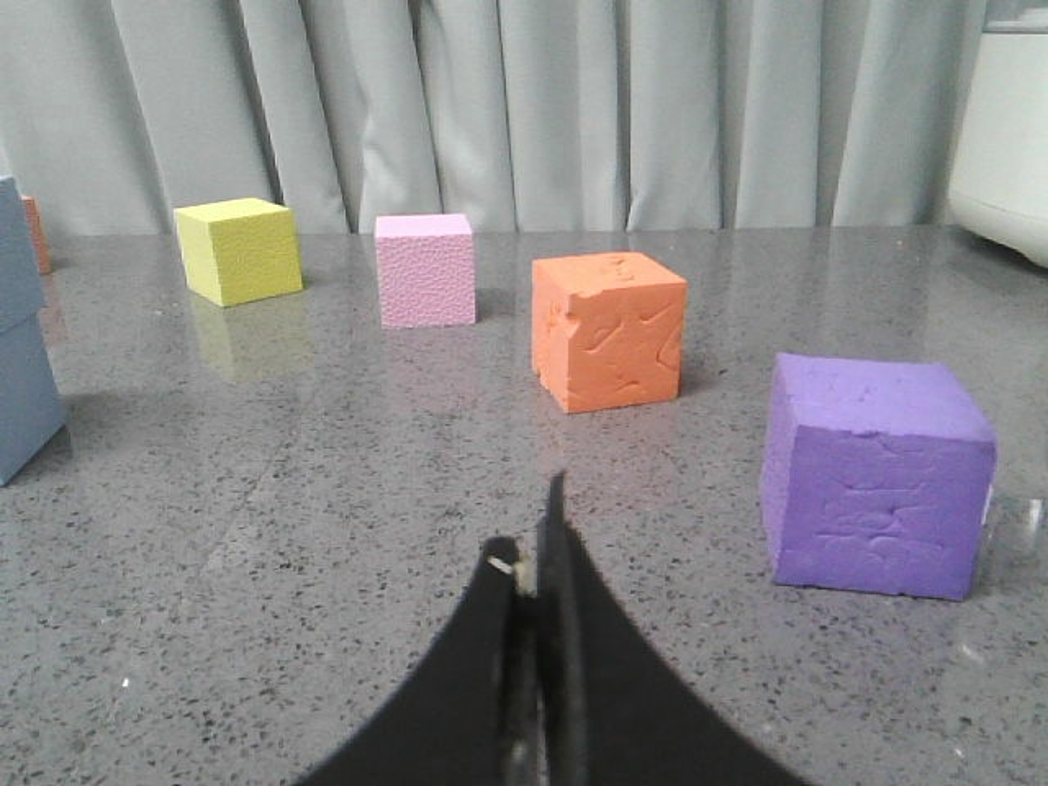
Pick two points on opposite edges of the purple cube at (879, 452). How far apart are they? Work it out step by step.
Real size: about 7.9 cm
Opposite edges: (867, 591), (888, 363)
Size in the image = sqrt((888 - 867)^2 + (591 - 363)^2) = 229 px
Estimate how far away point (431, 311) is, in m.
0.511
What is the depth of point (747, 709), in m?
0.219
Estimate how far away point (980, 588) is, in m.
0.264
